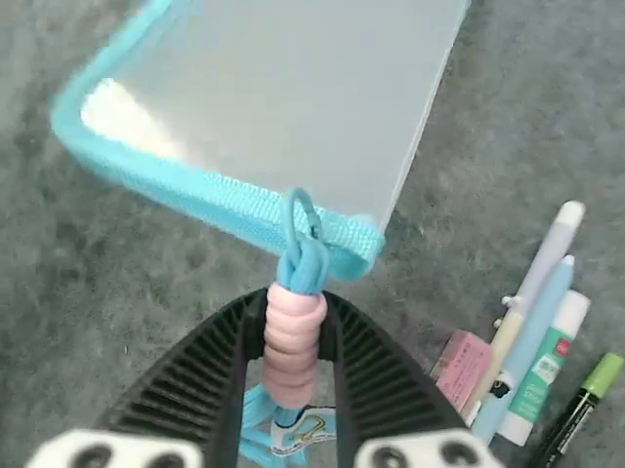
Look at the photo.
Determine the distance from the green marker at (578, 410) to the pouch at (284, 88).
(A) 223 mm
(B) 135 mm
(A) 223 mm
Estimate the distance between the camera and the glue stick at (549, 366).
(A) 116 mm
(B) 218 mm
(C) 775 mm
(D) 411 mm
(B) 218 mm
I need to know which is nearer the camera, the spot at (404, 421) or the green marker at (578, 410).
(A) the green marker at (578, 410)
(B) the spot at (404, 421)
(B) the spot at (404, 421)
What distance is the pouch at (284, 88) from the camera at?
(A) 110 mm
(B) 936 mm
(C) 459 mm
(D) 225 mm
(D) 225 mm
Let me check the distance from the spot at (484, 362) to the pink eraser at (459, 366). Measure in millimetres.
14 mm.
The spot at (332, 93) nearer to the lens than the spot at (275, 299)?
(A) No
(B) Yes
(A) No
